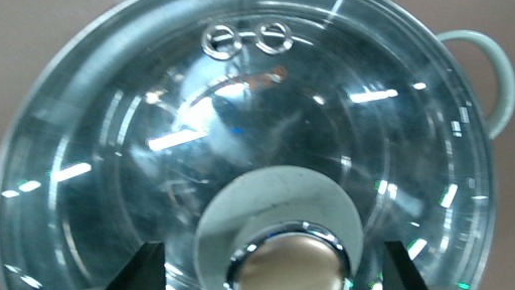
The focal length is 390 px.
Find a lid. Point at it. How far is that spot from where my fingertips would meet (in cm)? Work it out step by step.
Where the fingertips would meet: at (274, 251), depth ≈ 16.4 cm
Lid: at (231, 69), depth ≈ 19.5 cm
Forward = object depth - fingertip depth = 19.5 - 16.4 = 3.1 cm
Right of the fingertips ≈ -2.3 cm
Down from the fingertips ≈ -7.9 cm
Distance = √(forward² + right² + down²) = √(3.1² + (-2.3)² + (-7.9)²) = 8.8 cm
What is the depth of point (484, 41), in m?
0.25
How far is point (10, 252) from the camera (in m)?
0.17
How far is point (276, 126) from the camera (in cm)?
20.4
